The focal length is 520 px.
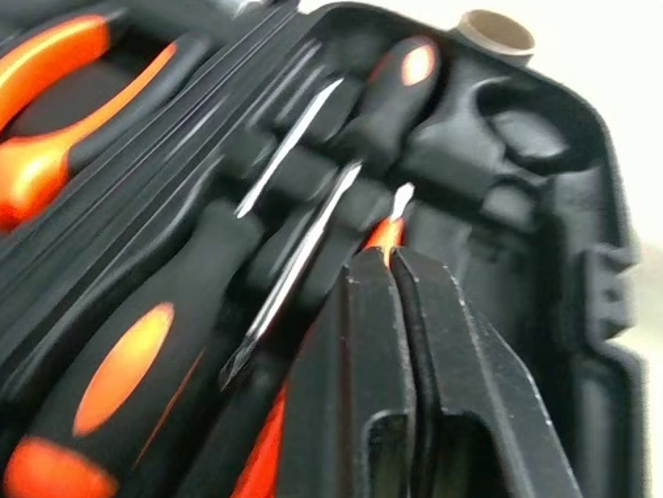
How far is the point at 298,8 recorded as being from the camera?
0.220 m

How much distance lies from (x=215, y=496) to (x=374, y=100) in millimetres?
144

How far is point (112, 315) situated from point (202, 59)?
106mm

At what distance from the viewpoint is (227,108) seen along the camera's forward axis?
0.166 m

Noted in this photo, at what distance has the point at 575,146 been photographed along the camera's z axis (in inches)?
8.49

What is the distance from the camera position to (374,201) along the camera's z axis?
16.5 cm

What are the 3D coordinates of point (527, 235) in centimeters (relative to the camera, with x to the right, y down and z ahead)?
(7.0, -0.5, 18.3)

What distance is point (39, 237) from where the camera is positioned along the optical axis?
12.1 centimetres

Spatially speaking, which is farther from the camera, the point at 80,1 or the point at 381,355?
the point at 80,1

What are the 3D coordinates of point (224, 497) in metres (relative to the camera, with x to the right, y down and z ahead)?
(-0.022, 0.051, 0.107)

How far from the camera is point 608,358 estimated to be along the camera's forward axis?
13.8cm

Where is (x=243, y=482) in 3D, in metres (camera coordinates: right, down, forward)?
(-0.018, 0.048, 0.106)

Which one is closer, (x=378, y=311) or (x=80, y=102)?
(x=378, y=311)

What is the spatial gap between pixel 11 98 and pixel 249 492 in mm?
127

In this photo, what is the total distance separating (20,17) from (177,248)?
9.8 centimetres

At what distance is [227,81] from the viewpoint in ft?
0.573

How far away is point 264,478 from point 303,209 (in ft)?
0.259

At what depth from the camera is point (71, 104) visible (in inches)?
6.25

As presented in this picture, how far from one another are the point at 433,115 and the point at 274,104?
0.063 meters

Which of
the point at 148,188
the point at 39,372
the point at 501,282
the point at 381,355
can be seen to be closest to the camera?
the point at 381,355

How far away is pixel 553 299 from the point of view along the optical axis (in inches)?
6.30

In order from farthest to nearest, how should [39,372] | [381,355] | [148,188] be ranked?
[148,188], [39,372], [381,355]

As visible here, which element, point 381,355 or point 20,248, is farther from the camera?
point 20,248
